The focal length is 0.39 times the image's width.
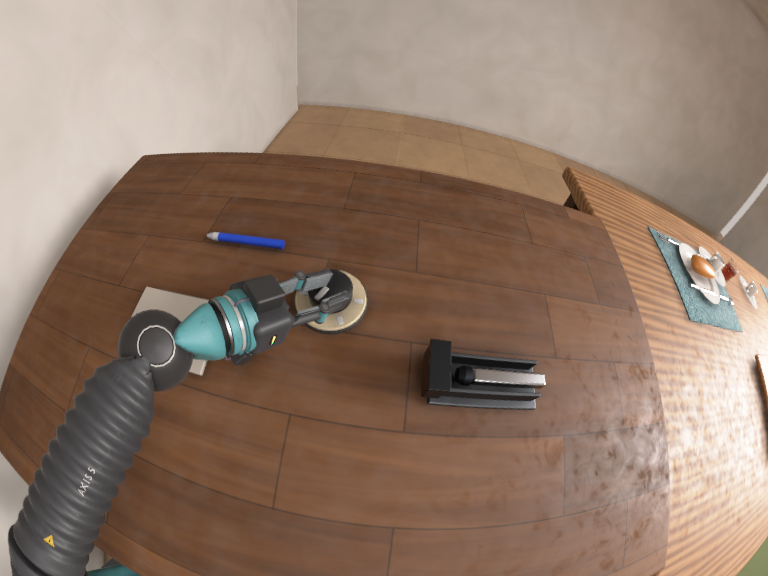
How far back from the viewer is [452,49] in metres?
2.039

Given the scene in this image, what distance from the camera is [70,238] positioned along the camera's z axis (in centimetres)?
60.5

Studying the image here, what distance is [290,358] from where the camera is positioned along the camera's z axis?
39.9 cm

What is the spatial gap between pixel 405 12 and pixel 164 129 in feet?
7.083

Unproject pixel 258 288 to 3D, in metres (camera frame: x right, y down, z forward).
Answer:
(-0.126, 0.001, 0.287)

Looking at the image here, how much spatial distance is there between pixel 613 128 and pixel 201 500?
12.716ft

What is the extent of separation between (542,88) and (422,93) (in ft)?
3.859

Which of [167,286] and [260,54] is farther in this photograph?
[260,54]

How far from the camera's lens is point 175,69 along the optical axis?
862mm

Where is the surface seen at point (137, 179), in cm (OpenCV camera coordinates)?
(-67.0, -29.5, 59.3)

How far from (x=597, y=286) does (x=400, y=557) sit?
621mm

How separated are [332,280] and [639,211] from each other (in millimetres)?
1259

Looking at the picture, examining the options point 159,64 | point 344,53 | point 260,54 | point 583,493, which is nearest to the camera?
point 583,493

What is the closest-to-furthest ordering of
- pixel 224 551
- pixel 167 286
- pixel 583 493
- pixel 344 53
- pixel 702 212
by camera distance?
pixel 224 551 → pixel 583 493 → pixel 167 286 → pixel 344 53 → pixel 702 212

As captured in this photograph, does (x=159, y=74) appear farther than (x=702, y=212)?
No

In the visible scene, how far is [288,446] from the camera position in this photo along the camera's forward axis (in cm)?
33.2

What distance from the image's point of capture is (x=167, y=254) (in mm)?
471

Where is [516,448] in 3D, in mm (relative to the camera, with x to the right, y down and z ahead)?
(186, 225, 355)

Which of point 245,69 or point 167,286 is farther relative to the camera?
point 245,69

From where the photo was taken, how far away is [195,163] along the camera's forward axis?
636 mm

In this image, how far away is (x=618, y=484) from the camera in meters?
0.315

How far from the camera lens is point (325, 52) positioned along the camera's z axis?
2.162 meters

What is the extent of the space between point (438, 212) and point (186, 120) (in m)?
1.340
